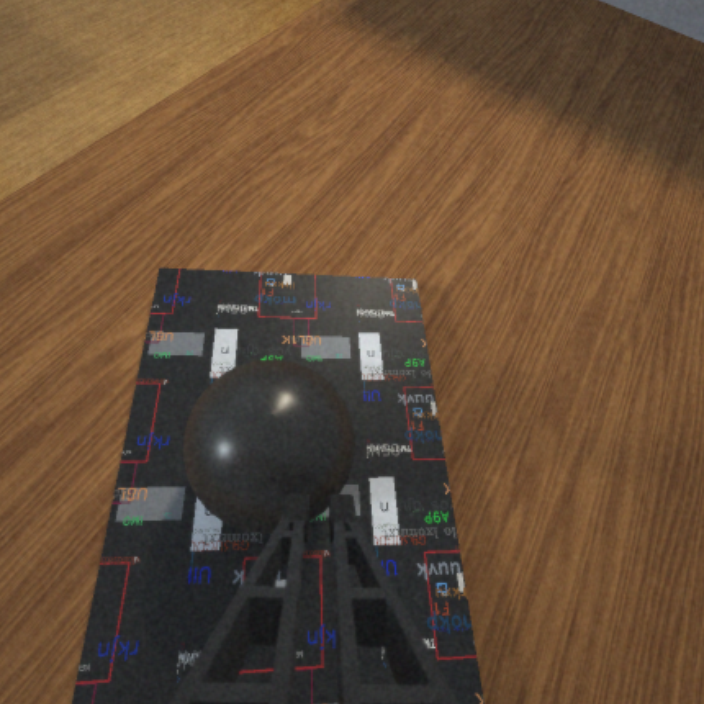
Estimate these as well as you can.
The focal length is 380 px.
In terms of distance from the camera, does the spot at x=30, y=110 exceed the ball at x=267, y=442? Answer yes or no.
yes

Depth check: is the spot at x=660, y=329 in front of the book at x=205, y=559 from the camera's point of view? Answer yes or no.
no

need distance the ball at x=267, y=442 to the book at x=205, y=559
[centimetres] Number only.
7.9

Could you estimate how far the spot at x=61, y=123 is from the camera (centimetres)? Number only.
117.7

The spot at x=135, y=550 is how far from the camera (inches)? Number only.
6.1

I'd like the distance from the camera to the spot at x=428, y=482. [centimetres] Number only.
18.9

